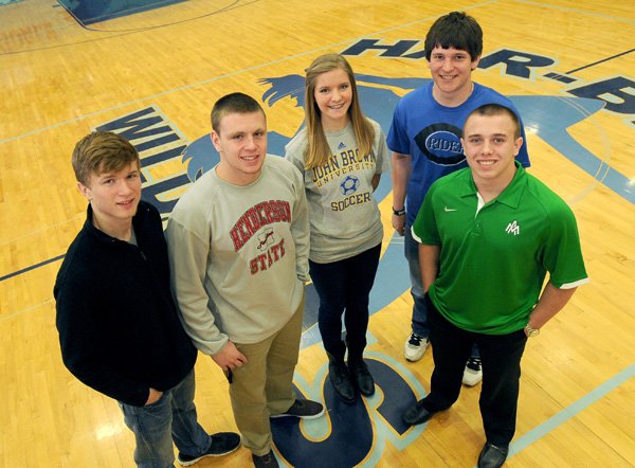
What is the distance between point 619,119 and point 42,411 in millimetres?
5624

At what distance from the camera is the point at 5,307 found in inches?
152

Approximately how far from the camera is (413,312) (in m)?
3.00

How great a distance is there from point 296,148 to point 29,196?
4316 millimetres

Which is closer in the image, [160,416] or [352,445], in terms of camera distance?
[160,416]

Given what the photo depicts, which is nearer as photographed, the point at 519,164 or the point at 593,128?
the point at 519,164

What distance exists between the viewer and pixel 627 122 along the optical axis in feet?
16.7

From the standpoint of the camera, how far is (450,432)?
255cm

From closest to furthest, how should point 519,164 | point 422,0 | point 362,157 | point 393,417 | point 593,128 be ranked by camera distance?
point 519,164 → point 362,157 → point 393,417 → point 593,128 → point 422,0

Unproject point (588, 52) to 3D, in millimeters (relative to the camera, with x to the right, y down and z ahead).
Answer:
(3611, -2414, 6758)

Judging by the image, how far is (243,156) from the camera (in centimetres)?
176

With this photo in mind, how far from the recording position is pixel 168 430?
2047 mm

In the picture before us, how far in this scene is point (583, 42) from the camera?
7.09 meters

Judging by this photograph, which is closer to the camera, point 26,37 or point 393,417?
point 393,417

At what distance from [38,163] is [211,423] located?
4.60 metres

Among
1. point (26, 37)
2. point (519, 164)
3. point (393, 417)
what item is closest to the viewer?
point (519, 164)

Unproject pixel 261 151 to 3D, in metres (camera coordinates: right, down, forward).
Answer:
(-0.20, -0.29, 1.80)

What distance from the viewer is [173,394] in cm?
217

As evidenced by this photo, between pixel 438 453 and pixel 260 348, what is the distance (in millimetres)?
1061

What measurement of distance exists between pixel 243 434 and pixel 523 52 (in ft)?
21.4

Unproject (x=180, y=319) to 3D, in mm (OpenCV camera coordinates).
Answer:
(-522, 325, 1936)

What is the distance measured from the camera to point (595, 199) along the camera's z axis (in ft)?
13.5

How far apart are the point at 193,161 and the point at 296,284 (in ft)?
11.9
